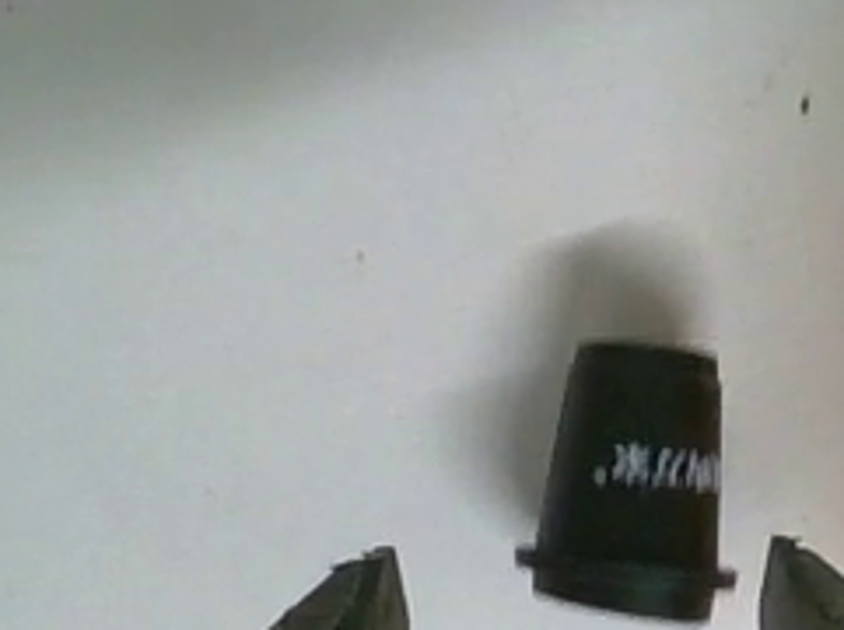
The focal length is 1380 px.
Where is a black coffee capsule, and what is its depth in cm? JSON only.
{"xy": [628, 505], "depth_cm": 21.4}
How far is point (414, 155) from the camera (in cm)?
23.6
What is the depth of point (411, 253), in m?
0.238
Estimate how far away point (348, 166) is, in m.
0.237
